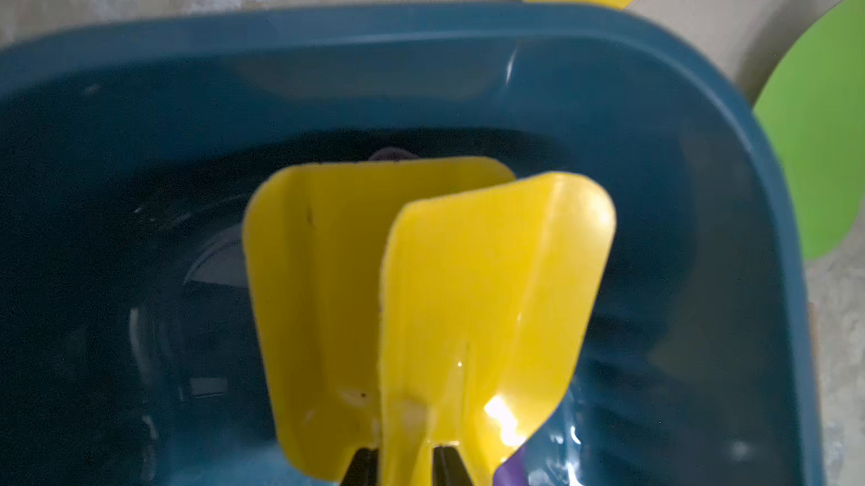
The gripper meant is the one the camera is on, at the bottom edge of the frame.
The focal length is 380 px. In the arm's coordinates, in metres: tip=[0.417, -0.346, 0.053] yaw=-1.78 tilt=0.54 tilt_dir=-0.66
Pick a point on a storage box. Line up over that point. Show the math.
Storage box: pixel (61, 95)
Where the gripper would land: (408, 466)
Offset right in the image ≈ -0.058 m
Offset up in the image ≈ 0.071 m
Image right, in the arm's axes = (cos(yaw), sin(yaw)) = (cos(-1.78), sin(-1.78)) = (-0.208, -0.978)
Image up, in the arm's axes = (-sin(yaw), cos(yaw)) = (0.978, -0.208)
Move = offset right * image right + offset up * image up = -0.058 * (-0.208, -0.978) + 0.071 * (0.978, -0.208) = (0.082, 0.042) m
Target = tip + move = (0.417, -0.346) + (0.082, 0.042) = (0.499, -0.304) m
Distance to move = sqrt(0.082^2 + 0.042^2) = 0.092 m
Already lined up (within 0.02 m)? 0.092 >= 0.02, so no
